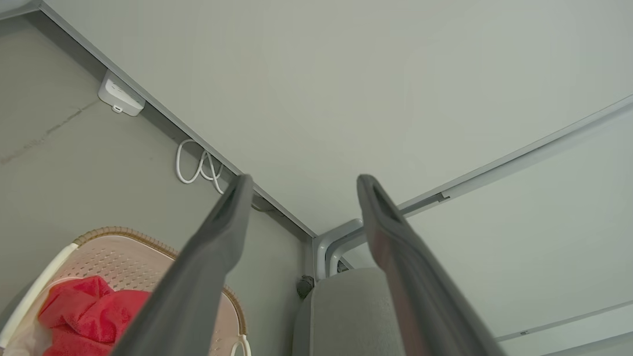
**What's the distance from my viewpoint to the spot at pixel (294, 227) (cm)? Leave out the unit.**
103.7

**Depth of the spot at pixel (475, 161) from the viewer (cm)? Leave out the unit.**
76.7

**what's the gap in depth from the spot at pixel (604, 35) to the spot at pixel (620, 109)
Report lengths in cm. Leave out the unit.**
10.8

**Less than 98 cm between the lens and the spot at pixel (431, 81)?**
yes

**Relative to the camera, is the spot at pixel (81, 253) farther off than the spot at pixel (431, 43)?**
no

